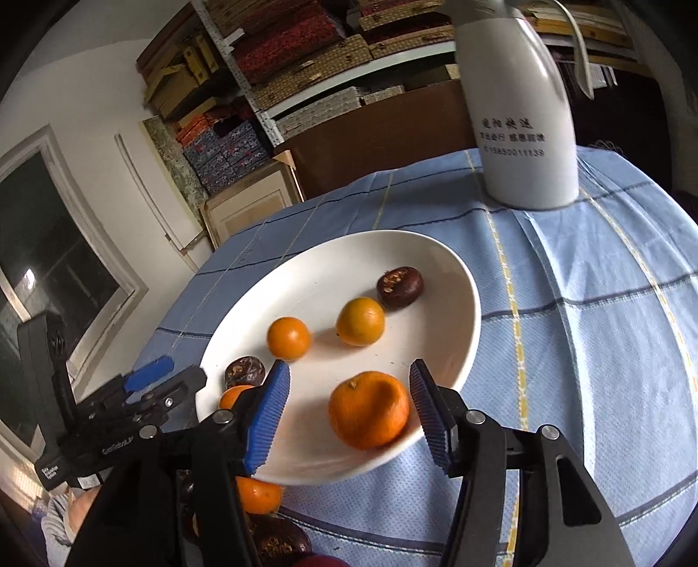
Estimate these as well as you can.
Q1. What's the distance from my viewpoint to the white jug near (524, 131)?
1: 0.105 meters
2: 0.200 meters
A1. 2

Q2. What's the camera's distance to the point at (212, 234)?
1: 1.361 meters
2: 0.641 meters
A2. 1

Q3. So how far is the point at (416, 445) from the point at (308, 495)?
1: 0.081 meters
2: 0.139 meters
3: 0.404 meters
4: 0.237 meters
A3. 1

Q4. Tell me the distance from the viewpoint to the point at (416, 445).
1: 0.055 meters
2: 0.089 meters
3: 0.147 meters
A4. 3

